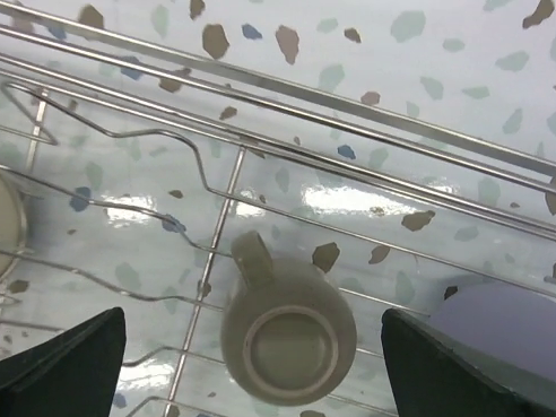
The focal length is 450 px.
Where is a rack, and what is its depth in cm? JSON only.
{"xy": [19, 79], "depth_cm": 25.4}
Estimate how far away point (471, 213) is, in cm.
25.4
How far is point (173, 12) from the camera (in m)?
0.24
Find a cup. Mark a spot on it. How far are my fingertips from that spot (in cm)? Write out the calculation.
Where the fingertips would meet: pixel (252, 320), depth ≈ 14.9 cm
Cup: pixel (288, 338), depth ≈ 18.5 cm
Ahead = object depth - fingertip depth = 18.5 - 14.9 = 3.6 cm
Right of the fingertips ≈ 1.5 cm
Down from the fingertips ≈ 1.2 cm
Straight-line distance = sqrt(ahead^2 + right^2 + down^2) = sqrt(3.6^2 + 1.5^2 + 1.2^2) = 4.1 cm
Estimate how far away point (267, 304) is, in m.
0.18
